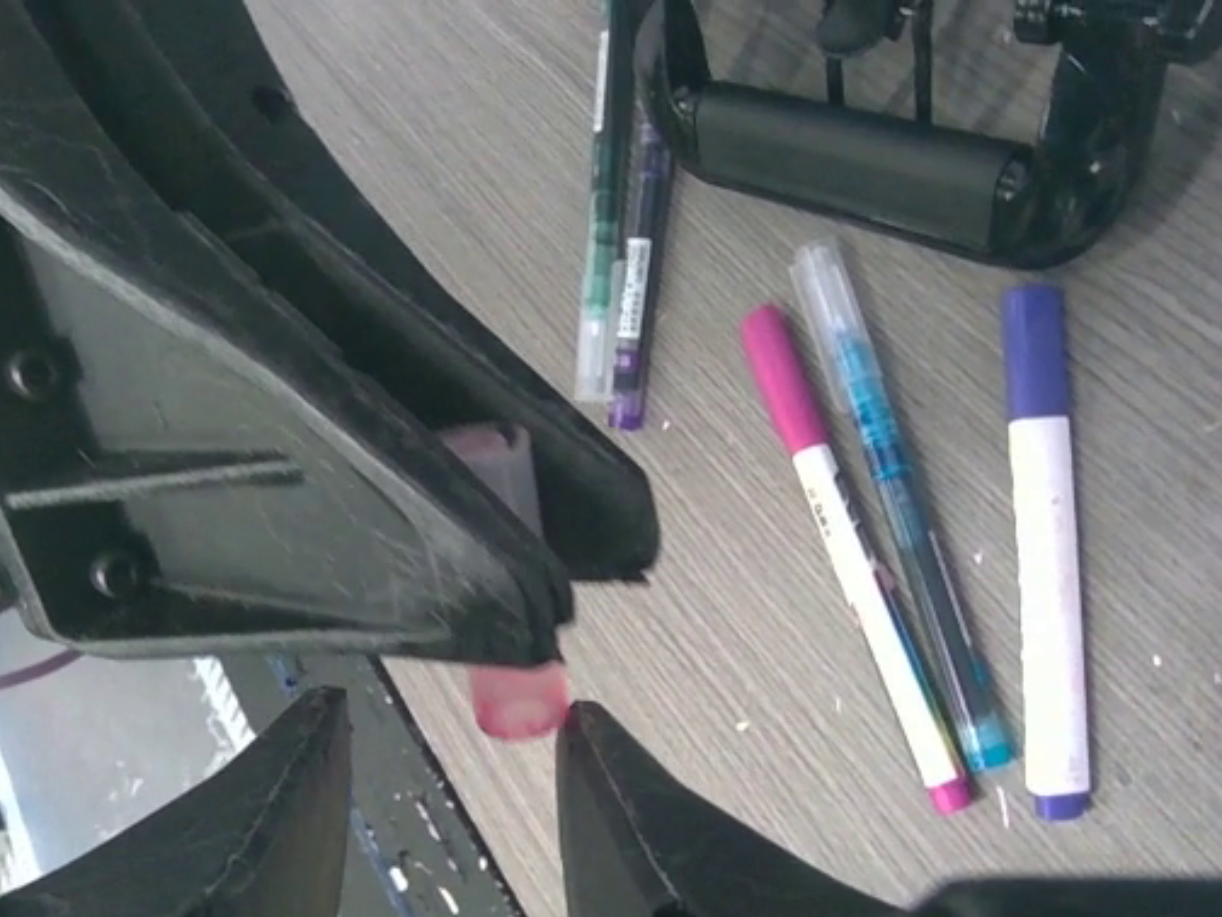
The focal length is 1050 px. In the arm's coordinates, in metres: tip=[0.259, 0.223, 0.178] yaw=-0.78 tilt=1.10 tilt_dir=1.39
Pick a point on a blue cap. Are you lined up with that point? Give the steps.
Blue cap: pixel (1036, 321)
Going straight down, the gripper lands at: (946, 648)
Error right in the picture ≈ 0.022 m
Error up in the picture ≈ 0.076 m
Picture right, in the arm's axes = (cos(yaw), sin(yaw)) = (cos(-0.78), sin(-0.78)) = (0.711, -0.703)
Picture up, in the arm's axes = (-sin(yaw), cos(yaw)) = (0.703, 0.711)
Move = error right · picture right + error up · picture up = 0.022 · (0.711, -0.703) + 0.076 · (0.703, 0.711) = (0.069, 0.039) m
New position = tip + move = (0.259, 0.223) + (0.069, 0.039) = (0.328, 0.262) m
Distance to move = √(0.069² + 0.039²) = 0.079 m
Lined up (within 0.02 m)? 0.079 ≥ 0.02, so no
